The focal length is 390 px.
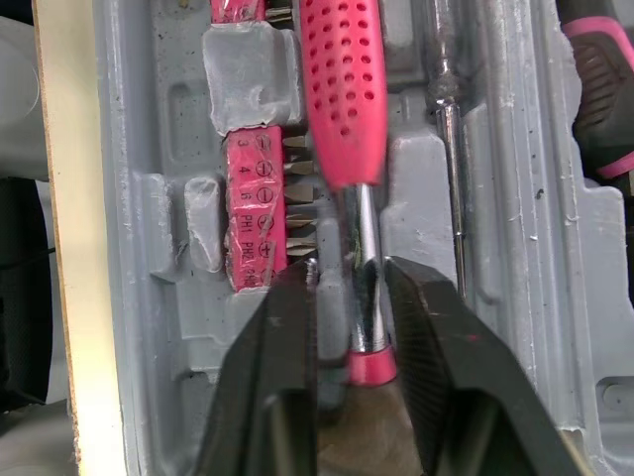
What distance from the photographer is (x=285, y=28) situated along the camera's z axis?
118mm

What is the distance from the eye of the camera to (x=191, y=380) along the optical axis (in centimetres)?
12.3

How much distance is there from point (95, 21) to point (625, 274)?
17.0 centimetres

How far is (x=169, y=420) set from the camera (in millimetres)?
120

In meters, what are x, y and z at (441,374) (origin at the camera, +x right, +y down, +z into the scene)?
(0.020, 0.021, 0.060)

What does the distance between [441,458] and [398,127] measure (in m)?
0.088

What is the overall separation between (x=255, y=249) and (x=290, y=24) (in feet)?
0.229

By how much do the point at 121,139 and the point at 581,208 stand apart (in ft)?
0.439

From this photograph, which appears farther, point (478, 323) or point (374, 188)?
point (374, 188)

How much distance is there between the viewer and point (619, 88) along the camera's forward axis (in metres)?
0.103

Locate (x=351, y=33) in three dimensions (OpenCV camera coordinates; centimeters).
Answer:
(0.9, -5.6, 10.5)

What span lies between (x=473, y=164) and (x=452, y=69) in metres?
0.029

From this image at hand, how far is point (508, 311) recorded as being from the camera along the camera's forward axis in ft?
0.348

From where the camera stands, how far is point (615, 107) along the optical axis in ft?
0.338

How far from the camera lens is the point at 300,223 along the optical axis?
11.6cm

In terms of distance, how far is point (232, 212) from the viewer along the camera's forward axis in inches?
4.48

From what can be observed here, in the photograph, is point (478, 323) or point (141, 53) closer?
point (478, 323)

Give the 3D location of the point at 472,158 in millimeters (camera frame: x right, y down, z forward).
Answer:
(44, -23, 109)

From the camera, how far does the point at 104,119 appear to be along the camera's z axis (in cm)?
11.6

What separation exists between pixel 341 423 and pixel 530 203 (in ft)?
0.256

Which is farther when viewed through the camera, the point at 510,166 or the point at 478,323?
the point at 510,166
